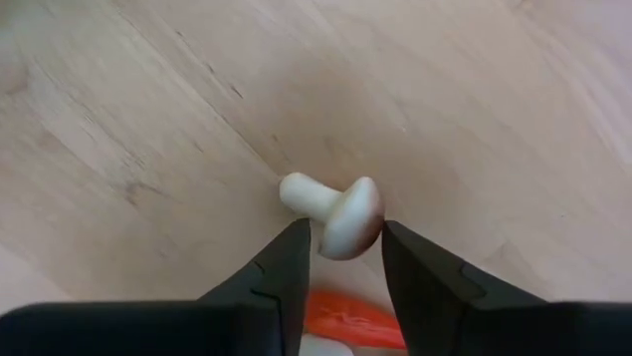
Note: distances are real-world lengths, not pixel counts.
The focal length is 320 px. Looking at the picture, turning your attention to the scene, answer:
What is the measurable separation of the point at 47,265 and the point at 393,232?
13.0cm

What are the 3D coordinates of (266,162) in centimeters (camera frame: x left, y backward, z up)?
(1.8, -11.5, 0.6)

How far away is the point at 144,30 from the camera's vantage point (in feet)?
0.34

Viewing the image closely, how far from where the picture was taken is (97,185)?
0.12m

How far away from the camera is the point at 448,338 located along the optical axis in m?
0.06

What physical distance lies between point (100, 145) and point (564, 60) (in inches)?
6.37

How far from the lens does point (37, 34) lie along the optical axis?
104 millimetres

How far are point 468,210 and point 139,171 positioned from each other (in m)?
0.12

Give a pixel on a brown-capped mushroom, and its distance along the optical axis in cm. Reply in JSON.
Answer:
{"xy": [335, 209], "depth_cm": 11.3}

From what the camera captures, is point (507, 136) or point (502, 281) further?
point (507, 136)

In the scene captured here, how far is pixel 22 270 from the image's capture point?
4.87 inches

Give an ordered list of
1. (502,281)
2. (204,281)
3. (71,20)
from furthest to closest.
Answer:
(204,281), (71,20), (502,281)

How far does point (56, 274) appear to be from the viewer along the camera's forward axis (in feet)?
0.41

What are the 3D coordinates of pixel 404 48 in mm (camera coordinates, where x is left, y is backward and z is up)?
(-29, -107, 43)

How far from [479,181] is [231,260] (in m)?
0.10

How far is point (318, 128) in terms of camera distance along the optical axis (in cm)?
11.2

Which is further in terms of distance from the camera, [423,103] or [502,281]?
[423,103]

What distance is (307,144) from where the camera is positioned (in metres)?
0.11
